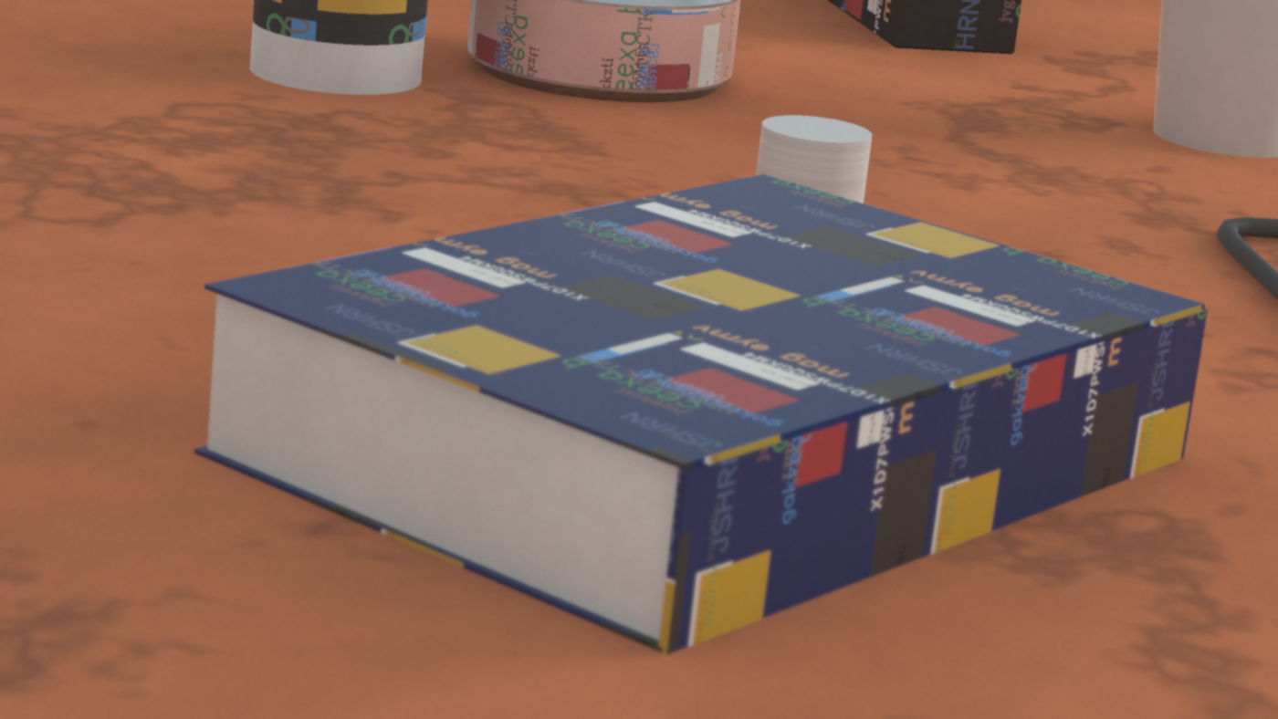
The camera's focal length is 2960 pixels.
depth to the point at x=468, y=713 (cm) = 47.3
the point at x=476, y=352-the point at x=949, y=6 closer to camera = point at x=476, y=352
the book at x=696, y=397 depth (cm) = 52.9
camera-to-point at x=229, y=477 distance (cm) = 56.4
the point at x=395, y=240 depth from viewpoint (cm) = 73.5
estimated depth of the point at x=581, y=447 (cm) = 51.1
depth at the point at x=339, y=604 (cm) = 51.0
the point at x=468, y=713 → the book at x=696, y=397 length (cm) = 8.3
